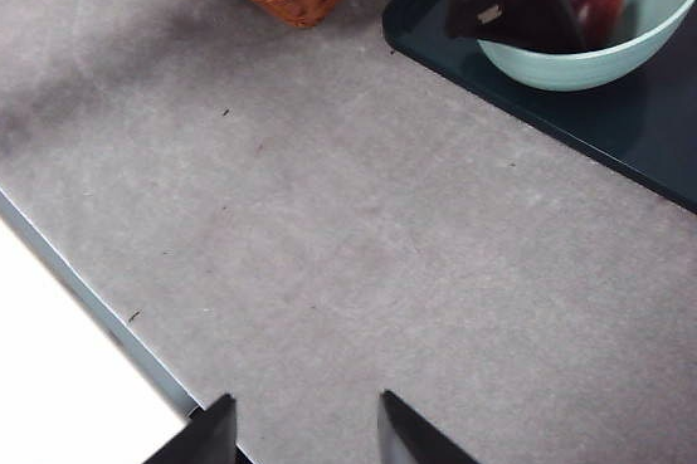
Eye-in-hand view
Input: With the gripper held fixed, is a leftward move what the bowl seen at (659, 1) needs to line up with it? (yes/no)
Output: yes
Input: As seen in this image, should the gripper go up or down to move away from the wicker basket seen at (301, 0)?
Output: down
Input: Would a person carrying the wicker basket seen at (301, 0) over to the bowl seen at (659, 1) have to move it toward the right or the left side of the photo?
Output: right
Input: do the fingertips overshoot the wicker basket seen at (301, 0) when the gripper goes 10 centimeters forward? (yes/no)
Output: no
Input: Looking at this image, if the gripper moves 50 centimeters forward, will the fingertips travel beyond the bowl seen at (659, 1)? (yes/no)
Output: yes
